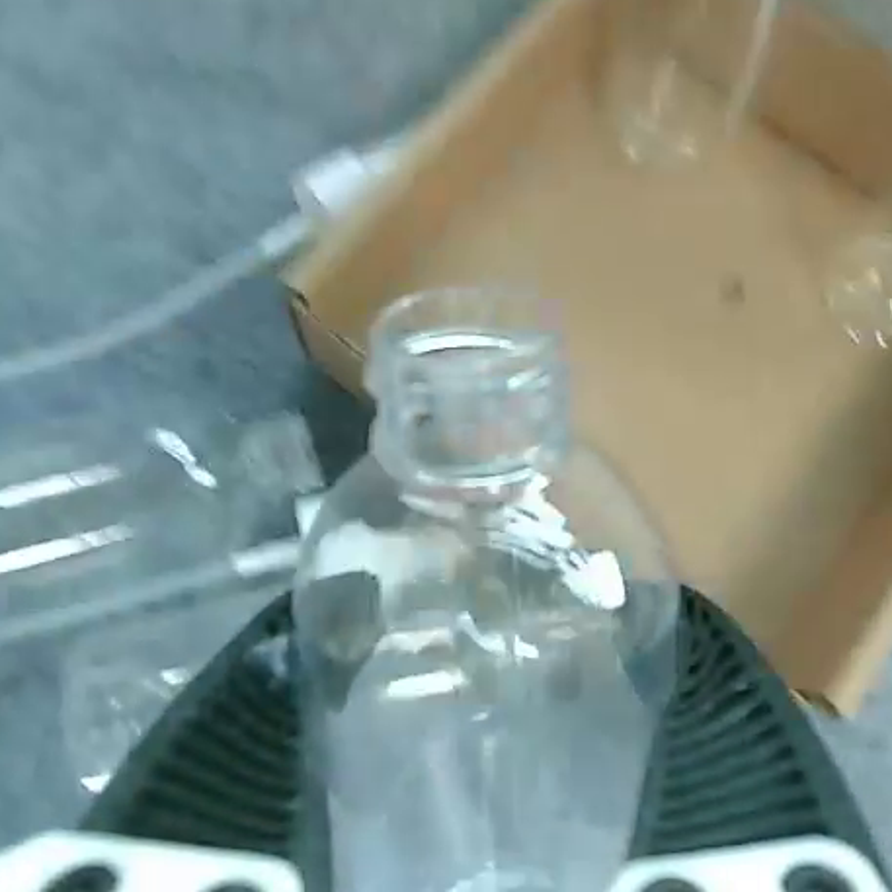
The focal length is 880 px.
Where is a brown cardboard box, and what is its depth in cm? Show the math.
Position in the image: (812, 471)
Edges: (599, 448), (869, 48)
Size in pixels = sqrt((869 - 599)^2 + (448 - 48)^2) = 483 px
True size: about 12.8 cm
Depth = focal length * true size / size in pixels = 880 * 12.8 / 483 = 23.3 cm
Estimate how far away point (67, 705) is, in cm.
20.5
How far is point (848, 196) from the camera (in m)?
0.27
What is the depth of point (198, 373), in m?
0.23
